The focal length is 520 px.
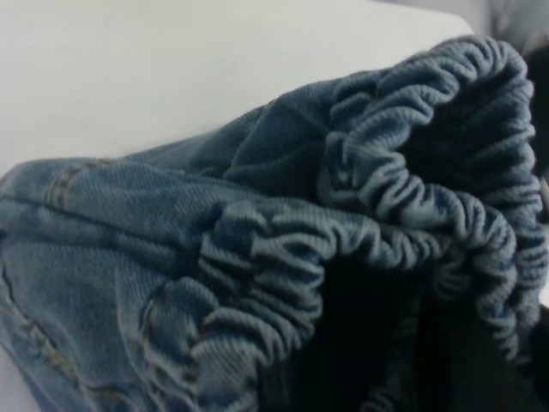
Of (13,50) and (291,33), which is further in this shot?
(291,33)

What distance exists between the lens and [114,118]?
37.2 centimetres

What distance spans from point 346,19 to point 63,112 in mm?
357

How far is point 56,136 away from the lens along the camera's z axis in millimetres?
342

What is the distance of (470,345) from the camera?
10.1cm

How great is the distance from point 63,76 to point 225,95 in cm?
13.0

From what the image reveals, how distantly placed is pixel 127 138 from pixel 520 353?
1.055 feet

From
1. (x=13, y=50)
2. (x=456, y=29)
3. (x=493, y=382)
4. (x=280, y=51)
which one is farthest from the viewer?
(x=456, y=29)

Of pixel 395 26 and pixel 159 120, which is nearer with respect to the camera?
pixel 159 120

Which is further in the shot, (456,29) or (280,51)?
(456,29)

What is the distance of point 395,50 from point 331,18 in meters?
0.099

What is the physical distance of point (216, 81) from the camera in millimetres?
442

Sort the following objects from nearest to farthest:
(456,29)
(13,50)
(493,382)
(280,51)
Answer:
(493,382), (13,50), (280,51), (456,29)

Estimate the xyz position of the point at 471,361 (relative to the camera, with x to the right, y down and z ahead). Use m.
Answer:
(0.034, 0.027, 0.095)

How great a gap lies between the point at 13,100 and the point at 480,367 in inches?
13.01

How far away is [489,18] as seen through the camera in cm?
86.4

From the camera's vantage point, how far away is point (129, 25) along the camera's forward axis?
0.411 metres

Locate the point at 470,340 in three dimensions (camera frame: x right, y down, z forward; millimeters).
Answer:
(37, 25, 102)

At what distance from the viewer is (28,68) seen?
34.9 centimetres

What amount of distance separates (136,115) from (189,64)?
0.248 feet

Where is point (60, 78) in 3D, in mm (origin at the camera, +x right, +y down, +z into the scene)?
(-149, -91, 360)

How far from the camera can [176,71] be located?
421 mm

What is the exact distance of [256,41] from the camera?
0.490 m
